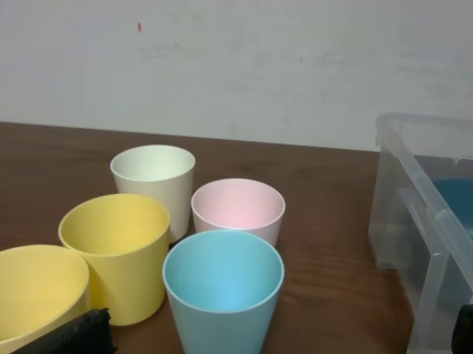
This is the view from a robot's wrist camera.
<question>Coming at the pink cup at pixel (x=237, y=204) from the same side as the yellow cup at pixel (x=113, y=227): is that the right or left in the camera image?
A: left
B: right</question>
<answer>A</answer>
<question>If the yellow cup at pixel (x=113, y=227) were moved halfway toward the pink cup at pixel (x=237, y=204), would it then be right of the pink cup at pixel (x=237, y=204) in the camera's view?
A: no
B: yes</question>
<answer>A</answer>
